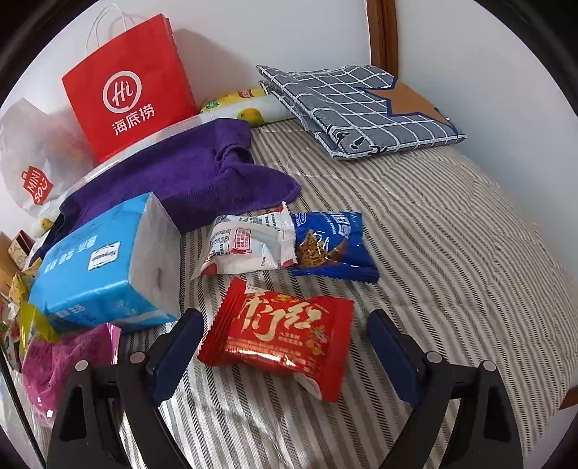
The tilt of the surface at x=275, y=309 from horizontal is 8 deg.
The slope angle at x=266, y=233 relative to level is 36 deg.
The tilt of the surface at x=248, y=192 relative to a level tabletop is 70 deg.
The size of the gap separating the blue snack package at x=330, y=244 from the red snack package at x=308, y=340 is 1.6 centimetres.
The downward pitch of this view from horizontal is 46 deg.
